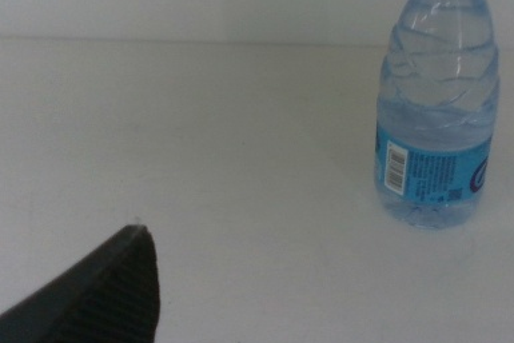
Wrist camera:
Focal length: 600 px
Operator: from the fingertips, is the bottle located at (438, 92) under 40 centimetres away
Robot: Yes
